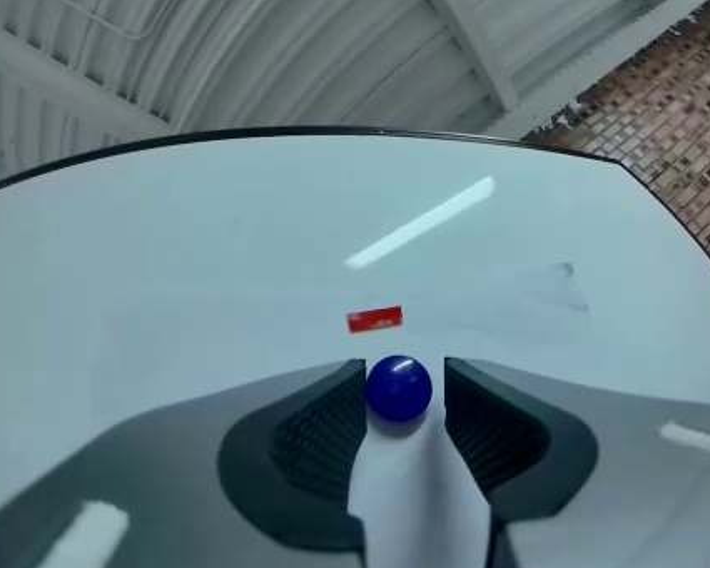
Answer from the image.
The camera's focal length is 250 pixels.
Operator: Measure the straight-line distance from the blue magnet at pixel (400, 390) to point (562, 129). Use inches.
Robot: 59.5 inches
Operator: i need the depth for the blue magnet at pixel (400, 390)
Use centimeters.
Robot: 11.6 centimeters
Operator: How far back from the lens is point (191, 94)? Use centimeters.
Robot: 101.3 centimeters
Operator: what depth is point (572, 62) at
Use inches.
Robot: 31.5 inches
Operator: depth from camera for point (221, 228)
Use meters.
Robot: 0.179 meters
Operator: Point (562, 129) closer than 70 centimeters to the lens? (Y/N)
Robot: N
